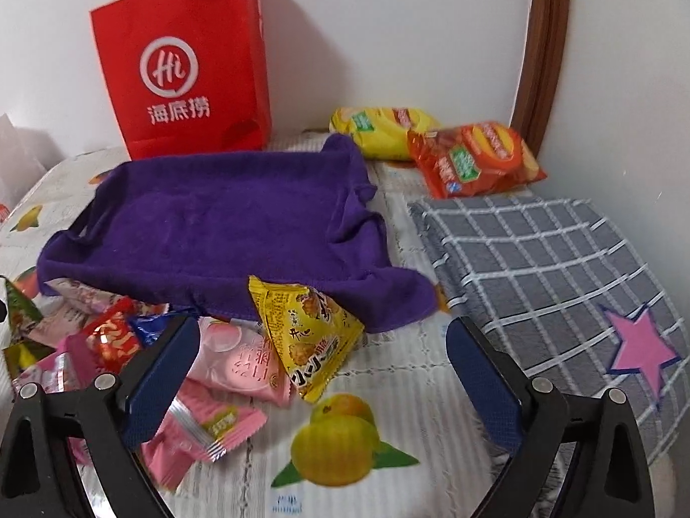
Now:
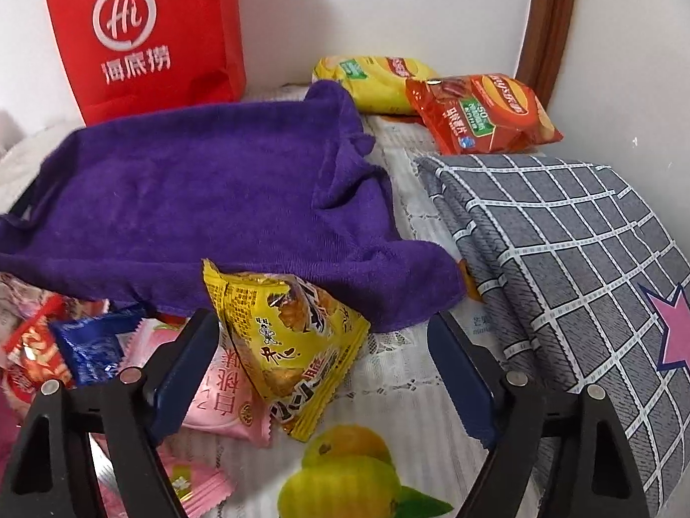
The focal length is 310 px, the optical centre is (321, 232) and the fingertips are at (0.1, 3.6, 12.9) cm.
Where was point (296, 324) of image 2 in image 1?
[312, 313]
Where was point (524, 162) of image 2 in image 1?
[502, 202]
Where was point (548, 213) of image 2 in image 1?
[514, 246]
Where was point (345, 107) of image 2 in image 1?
[354, 160]
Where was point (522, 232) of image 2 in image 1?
[485, 261]
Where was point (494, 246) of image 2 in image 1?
[459, 272]
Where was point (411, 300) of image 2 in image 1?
[395, 310]
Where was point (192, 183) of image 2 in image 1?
[231, 217]
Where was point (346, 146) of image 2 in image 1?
[352, 195]
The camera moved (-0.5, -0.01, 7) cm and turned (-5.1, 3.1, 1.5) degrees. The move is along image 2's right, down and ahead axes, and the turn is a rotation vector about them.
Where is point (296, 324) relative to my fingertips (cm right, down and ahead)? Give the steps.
Same point in image 1: (312, 313)
Lens distortion: small
Corrected for the turn = (312, 313) rotated by (5.1, -3.1, -1.5) degrees = (297, 285)
Shift in y = 285 − 324 = -39 px
Pixels from centre = 285 − 232 = 53 px
Depth = (focal length × move down − pixels from centre × move ahead) ÷ shift = (310 × (-0.01) − 53 × 7) ÷ (-39) = (-3.1 − 371) ÷ (-39) = -374.1 ÷ (-39) = 9.6 cm
Right of the camera = (x − centre x) × depth ÷ focal length = (296 − 321) × 9.6 ÷ 310 = -0.8 cm
Down from the camera = (y − centre y) × depth ÷ focal length = (324 − 232) × 9.6 ÷ 310 = 2.8 cm
From the fingertips = (right, down, depth) − fingertips = (-0.8, 2.8, 9.6) − (0.1, 3.6, 12.9) = (-0.9, -0.8, -3.3) cm
Between the fingers? maybe
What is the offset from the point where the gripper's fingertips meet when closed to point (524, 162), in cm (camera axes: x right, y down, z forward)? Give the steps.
Same point in image 1: (502, 202)
Lens distortion: too large to triangulate
Estimated depth ≈ 23.5 cm
Right of the camera ≈ 18.6 cm
Down from the camera ≈ -6.4 cm
From the fingertips = (right, down, depth) − fingertips = (18.6, -6.4, 23.5) − (0.1, 3.6, 12.9) = (18.5, -10.0, 10.6) cm
Between the fingers? no
